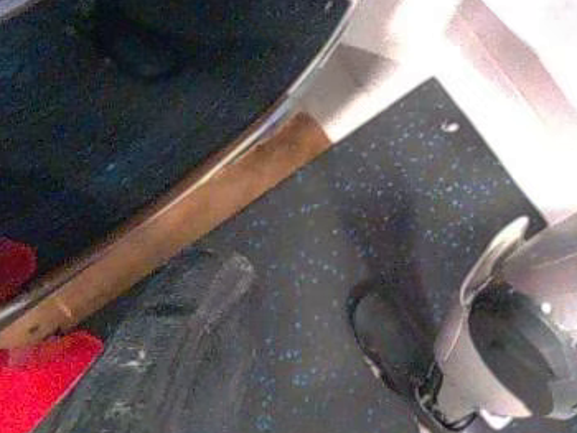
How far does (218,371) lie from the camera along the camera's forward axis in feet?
0.254

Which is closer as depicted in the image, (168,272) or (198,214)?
(168,272)

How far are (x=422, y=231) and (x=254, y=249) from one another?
0.596ft

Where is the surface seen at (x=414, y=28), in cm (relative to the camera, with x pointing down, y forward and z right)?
(-21.5, 75.8, 14.5)

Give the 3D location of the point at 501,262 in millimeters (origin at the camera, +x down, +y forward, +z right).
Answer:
(25, 348, 115)

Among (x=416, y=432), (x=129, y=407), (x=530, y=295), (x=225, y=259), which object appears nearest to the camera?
(x=129, y=407)

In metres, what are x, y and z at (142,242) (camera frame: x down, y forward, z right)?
(0.029, 0.750, -0.154)

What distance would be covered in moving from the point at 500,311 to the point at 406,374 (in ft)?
1.203

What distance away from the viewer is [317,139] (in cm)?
79.1

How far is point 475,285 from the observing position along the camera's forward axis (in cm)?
36.9

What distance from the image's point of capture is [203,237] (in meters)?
0.697

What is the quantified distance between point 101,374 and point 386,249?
2.147ft

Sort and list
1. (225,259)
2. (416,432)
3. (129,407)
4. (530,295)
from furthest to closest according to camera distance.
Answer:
(416,432) → (530,295) → (225,259) → (129,407)

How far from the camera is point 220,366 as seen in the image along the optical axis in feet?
0.256

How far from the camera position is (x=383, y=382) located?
0.678 meters

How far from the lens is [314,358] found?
67.9 centimetres

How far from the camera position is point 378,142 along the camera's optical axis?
0.733m

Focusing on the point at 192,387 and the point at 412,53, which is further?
the point at 412,53

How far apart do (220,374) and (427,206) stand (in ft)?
2.190

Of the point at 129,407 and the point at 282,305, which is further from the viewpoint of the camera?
the point at 282,305

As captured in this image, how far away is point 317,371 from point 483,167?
0.295 m

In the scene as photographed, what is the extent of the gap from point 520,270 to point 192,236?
495mm

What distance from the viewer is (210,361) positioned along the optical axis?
0.075 m
